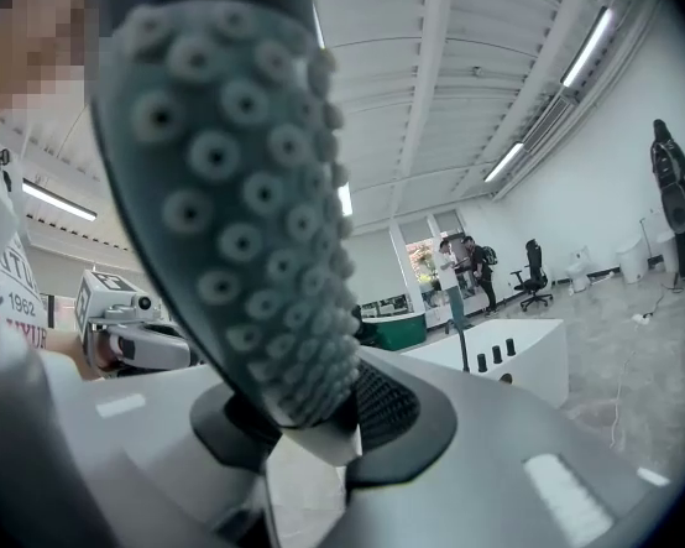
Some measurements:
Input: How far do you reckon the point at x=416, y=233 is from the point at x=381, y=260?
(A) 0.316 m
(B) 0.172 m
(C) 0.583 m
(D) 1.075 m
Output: D
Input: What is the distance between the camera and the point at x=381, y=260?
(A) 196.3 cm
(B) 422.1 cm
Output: B
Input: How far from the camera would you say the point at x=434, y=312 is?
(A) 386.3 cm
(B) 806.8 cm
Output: A
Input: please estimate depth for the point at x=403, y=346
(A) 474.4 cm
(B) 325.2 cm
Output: B
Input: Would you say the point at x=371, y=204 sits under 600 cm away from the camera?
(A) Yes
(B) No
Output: A
